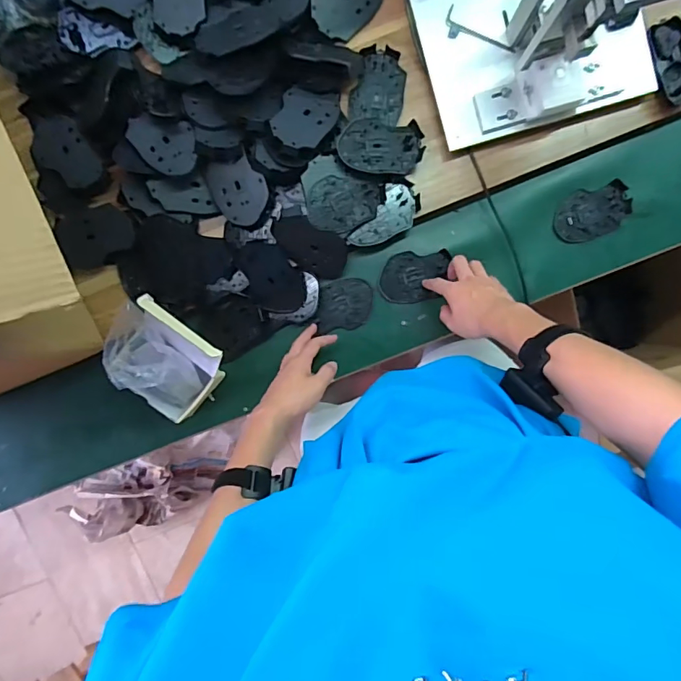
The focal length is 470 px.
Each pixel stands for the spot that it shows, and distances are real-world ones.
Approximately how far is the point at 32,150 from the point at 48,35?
155mm

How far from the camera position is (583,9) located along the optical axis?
0.51 m

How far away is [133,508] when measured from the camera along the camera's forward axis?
1420 millimetres

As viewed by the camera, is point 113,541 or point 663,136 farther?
point 113,541

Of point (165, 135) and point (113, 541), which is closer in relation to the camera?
point (165, 135)

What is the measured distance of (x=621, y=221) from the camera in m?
0.70

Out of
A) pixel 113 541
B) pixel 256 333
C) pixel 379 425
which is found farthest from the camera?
pixel 113 541

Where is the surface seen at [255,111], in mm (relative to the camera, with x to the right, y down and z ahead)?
(-110, -300, 647)

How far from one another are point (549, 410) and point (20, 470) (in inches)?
30.40

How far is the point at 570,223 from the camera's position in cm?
70.6

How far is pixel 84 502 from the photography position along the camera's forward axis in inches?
55.49

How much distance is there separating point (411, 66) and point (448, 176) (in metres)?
0.16

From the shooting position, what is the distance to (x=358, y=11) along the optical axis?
0.68 metres

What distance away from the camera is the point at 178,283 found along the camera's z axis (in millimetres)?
691

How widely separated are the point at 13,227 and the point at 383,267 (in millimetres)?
458

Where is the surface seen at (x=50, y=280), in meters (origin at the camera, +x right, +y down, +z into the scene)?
(-0.234, -0.047, 0.396)

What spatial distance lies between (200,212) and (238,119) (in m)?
0.14

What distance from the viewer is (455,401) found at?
0.46 m

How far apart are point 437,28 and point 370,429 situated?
0.56 m

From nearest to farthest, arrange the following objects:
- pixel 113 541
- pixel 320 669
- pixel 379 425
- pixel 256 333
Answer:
pixel 320 669, pixel 379 425, pixel 256 333, pixel 113 541

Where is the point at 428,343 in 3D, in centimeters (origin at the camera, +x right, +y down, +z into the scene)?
(13.9, 0.6, 72.4)

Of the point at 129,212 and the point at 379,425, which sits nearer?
the point at 379,425

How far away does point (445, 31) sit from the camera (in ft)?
2.15
